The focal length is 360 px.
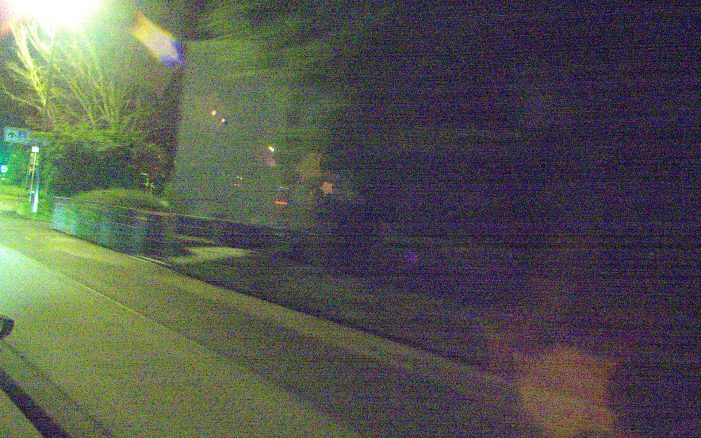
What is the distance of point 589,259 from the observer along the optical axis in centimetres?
545

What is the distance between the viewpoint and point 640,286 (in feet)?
37.4

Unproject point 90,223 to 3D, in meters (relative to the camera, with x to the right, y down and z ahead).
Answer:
(-7.26, -0.13, 10.01)

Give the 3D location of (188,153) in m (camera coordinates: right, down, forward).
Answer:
(-6.26, -2.78, 13.78)

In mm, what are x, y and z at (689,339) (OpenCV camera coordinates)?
(5212, 1650, 5562)

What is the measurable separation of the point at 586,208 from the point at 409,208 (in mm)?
6922

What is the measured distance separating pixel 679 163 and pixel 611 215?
1670mm

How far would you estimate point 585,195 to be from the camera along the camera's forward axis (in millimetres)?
5453

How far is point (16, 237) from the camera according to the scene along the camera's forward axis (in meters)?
9.42

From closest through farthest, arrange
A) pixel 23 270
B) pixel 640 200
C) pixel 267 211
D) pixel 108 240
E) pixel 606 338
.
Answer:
1. pixel 606 338
2. pixel 23 270
3. pixel 640 200
4. pixel 108 240
5. pixel 267 211

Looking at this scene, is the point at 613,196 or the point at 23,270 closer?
the point at 613,196

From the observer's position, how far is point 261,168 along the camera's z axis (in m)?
13.2

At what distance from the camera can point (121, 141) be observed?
17533 millimetres

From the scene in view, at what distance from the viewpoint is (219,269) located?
7.20 m

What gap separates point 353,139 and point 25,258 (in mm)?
6611

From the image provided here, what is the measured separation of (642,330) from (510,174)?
6001mm

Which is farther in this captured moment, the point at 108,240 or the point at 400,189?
the point at 400,189

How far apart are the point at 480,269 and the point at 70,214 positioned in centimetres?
1291

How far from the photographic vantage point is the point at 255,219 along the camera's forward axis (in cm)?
1322

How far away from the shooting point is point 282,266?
30.5 feet

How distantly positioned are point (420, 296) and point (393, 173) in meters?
6.11

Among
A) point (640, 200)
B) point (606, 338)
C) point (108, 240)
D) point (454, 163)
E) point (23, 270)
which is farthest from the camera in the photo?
point (454, 163)

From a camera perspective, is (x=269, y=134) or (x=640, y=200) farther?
(x=269, y=134)
